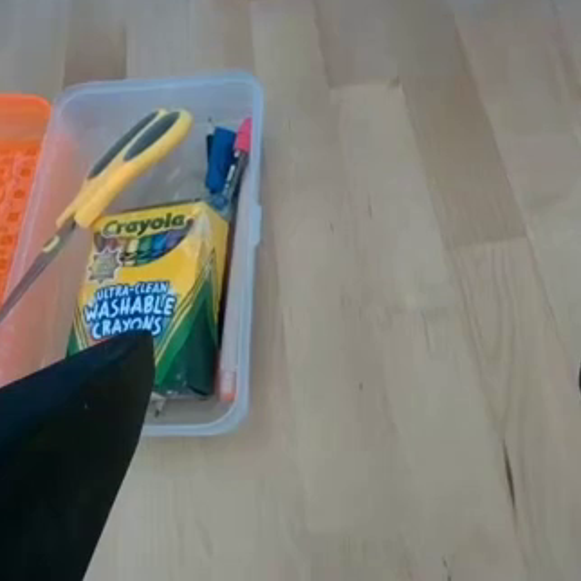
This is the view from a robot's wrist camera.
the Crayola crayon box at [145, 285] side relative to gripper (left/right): left
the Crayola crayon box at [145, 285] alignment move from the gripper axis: left: 96 mm, down: 56 mm
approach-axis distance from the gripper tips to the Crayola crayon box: 175 mm
